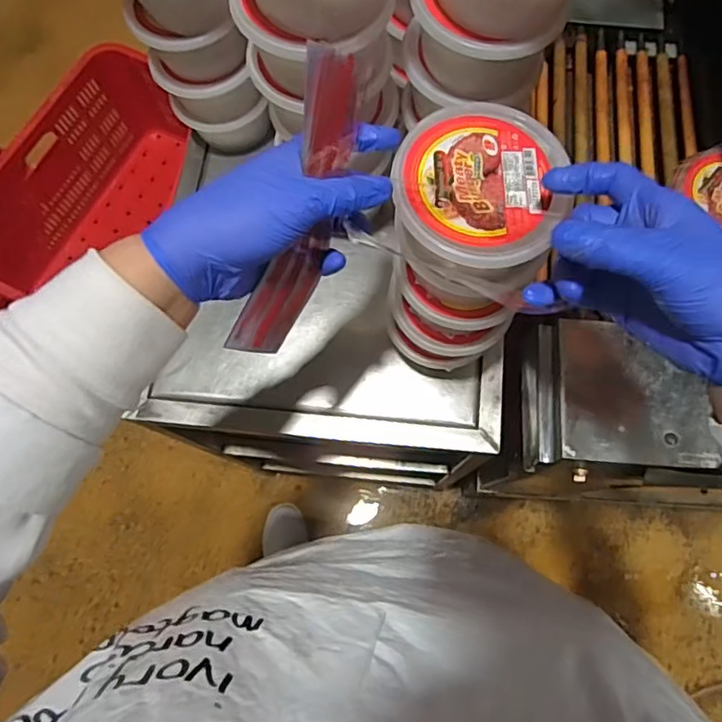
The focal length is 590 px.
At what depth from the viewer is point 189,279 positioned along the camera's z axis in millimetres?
312

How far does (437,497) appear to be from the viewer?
4.516ft

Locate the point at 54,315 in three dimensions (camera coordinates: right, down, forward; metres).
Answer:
(-0.147, -0.023, 0.298)

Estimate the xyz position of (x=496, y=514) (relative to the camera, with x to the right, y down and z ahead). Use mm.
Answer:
(319, 353, 1371)

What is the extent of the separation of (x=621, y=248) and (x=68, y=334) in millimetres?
266

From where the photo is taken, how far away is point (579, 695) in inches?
8.18

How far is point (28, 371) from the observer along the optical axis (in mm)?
291

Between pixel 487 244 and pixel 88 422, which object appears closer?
pixel 88 422

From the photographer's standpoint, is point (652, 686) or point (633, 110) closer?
point (652, 686)

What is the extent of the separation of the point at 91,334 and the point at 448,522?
1.182 meters

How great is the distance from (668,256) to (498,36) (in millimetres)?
229

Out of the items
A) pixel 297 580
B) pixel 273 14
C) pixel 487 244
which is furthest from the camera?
pixel 273 14

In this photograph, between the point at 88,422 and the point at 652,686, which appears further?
the point at 88,422

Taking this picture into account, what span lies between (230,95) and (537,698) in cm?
63.6

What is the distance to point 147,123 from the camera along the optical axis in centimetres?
134.8

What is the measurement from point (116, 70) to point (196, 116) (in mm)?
731

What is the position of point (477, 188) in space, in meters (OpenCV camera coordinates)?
(0.077, -0.113, 0.370)

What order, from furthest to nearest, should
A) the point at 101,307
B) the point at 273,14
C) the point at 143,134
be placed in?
the point at 143,134
the point at 273,14
the point at 101,307

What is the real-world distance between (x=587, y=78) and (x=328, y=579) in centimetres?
65.8

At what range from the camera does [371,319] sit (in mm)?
674

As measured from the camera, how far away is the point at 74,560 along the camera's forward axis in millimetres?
1408

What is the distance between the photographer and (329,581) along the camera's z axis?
10.35 inches

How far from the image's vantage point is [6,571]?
316 millimetres
